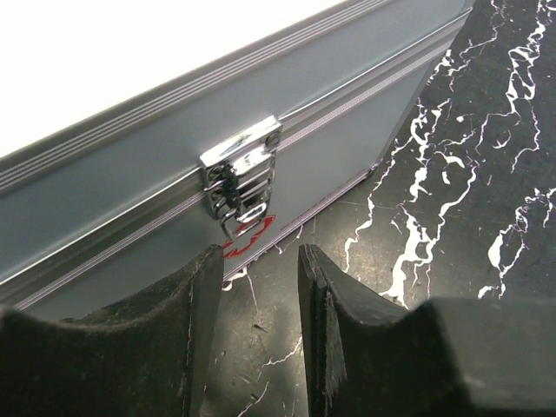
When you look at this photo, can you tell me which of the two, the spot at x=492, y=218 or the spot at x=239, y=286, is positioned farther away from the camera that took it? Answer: The spot at x=492, y=218.
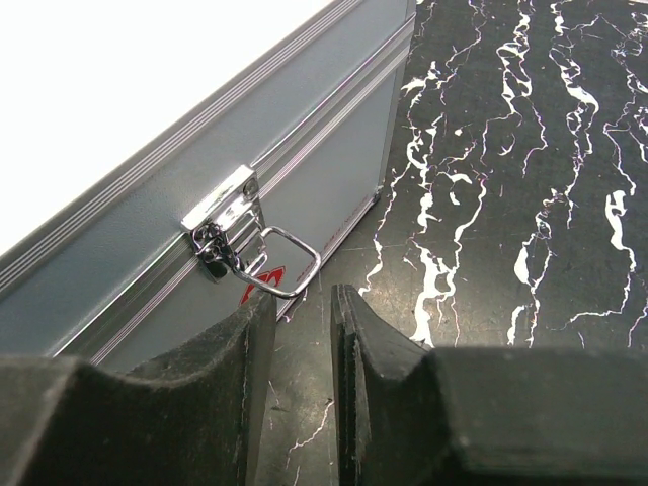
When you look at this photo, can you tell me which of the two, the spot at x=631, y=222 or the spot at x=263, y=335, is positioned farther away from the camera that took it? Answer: The spot at x=631, y=222.
